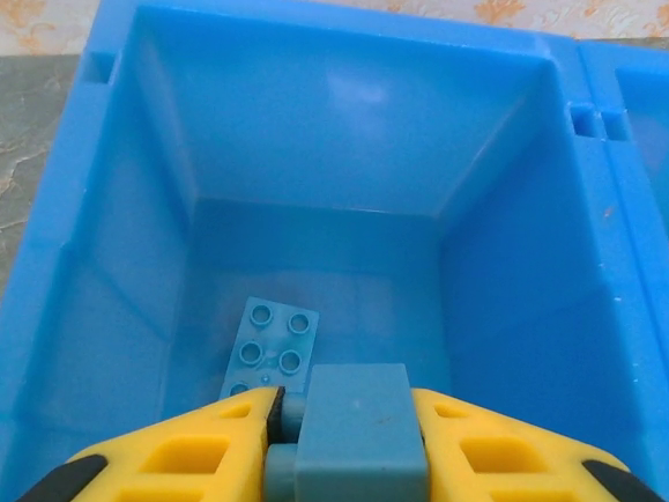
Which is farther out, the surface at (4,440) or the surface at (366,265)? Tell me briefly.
Farther: the surface at (366,265)
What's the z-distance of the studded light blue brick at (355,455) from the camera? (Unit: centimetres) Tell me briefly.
Depth: 6.7 centimetres.
